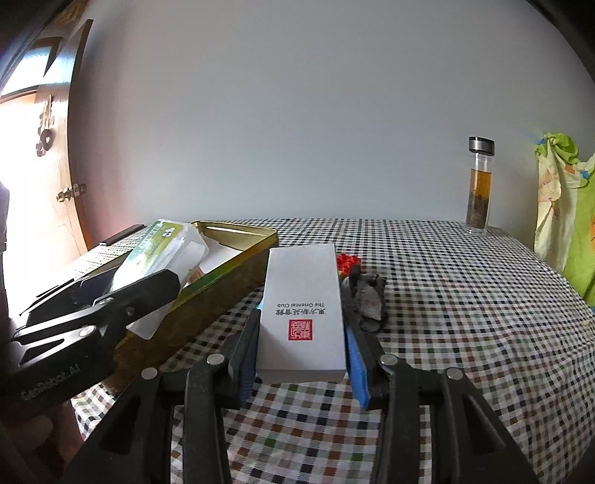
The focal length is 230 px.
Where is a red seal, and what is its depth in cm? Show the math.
Location: (301, 330)
Edge pixels: (288, 330), (312, 330)
Size in pixels = 312 − 288 = 24 px
Physical size ≈ 1.1 cm
Depth = focal length × physical size / size in pixels = 230 × 1.1 / 24 = 10.5 cm
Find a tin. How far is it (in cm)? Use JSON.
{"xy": [238, 268], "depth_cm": 24.5}
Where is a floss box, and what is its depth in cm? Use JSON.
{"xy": [164, 253], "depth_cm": 11.8}
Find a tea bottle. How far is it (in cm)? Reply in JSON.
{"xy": [480, 186], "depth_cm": 36.0}
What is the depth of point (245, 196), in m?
0.559
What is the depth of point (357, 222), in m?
0.489
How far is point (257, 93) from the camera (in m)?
0.438
